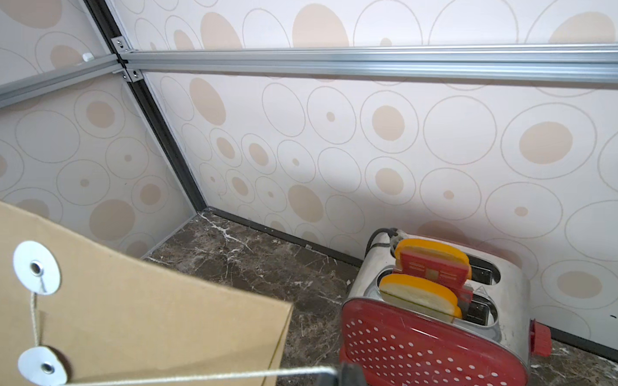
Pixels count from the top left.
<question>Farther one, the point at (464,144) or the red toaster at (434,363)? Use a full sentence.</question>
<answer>Comparing how far the point at (464,144) and the red toaster at (434,363) are from the camera, the farther is the point at (464,144).</answer>
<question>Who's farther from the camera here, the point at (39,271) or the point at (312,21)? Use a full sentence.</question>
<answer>From the camera's viewpoint, the farther of the point at (39,271) and the point at (312,21) is the point at (312,21).</answer>
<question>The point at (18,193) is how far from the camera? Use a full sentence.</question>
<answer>The photo places the point at (18,193) at a depth of 26.8 inches.</answer>
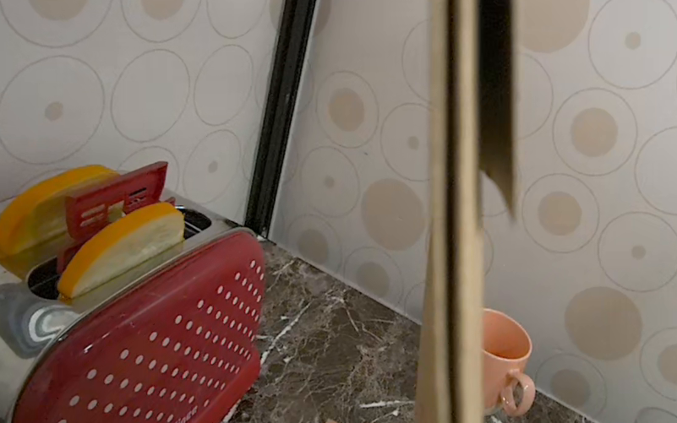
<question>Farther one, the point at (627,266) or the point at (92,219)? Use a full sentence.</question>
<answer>Comparing how far the point at (627,266) and the point at (92,219) are from the camera, the farther is the point at (627,266).</answer>
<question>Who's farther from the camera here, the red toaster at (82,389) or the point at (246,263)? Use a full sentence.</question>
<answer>From the camera's viewpoint, the farther of the red toaster at (82,389) and the point at (246,263) is the point at (246,263).</answer>
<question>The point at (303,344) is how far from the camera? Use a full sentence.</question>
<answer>The photo places the point at (303,344) at a depth of 28.3 inches.</answer>
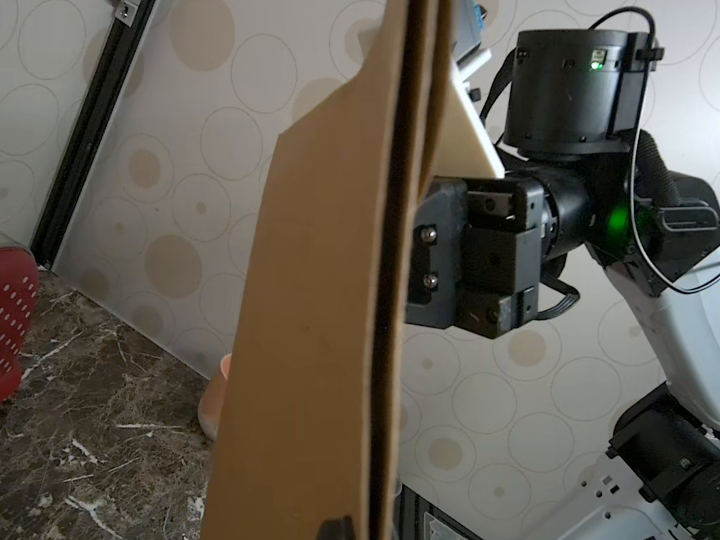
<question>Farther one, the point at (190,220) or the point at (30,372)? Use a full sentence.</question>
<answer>Comparing how far the point at (190,220) and the point at (30,372) are from the camera, the farther is the point at (190,220).</answer>
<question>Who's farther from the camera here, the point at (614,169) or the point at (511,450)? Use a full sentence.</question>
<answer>From the camera's viewpoint, the farther of the point at (614,169) and the point at (511,450) is the point at (511,450).</answer>
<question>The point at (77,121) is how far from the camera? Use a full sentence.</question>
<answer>The photo places the point at (77,121) at a depth of 28.5 inches.</answer>
